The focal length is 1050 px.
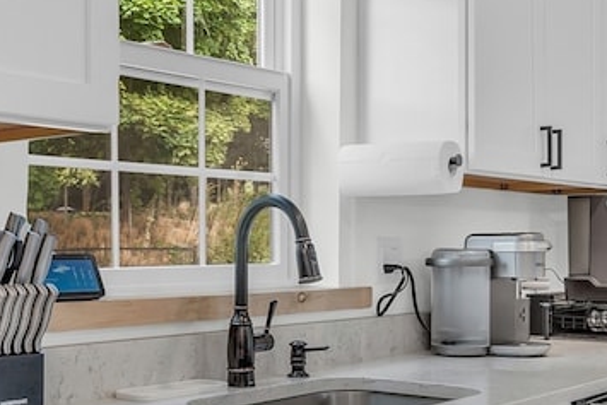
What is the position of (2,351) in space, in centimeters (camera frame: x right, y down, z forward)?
(-47, 23, 165)

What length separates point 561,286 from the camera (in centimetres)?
357

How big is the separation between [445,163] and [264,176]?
0.47 metres

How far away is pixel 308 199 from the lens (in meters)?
2.70

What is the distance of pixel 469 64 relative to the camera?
2580 millimetres

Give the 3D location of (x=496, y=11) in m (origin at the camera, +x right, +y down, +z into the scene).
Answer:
(0.50, -0.49, 2.69)

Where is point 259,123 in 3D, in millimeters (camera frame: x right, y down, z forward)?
(-112, -199, 2668)

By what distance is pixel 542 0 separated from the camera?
9.43 ft

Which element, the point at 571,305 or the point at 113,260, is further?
the point at 571,305

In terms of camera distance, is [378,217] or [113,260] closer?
[113,260]

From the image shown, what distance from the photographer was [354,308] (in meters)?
2.63

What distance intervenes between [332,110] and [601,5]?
104 centimetres

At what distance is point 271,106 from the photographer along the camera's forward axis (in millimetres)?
2696

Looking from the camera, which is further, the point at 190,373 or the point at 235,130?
the point at 235,130

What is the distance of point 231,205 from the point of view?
2.57m

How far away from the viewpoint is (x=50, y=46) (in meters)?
1.61

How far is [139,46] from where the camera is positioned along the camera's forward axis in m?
2.33

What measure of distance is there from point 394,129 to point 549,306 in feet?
2.60

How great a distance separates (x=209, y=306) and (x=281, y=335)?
0.74 ft

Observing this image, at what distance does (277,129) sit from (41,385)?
45.8 inches

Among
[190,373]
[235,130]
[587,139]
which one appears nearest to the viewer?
[190,373]

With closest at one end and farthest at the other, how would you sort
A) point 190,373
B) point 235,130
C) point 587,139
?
1. point 190,373
2. point 235,130
3. point 587,139

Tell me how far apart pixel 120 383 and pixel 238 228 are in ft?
1.32
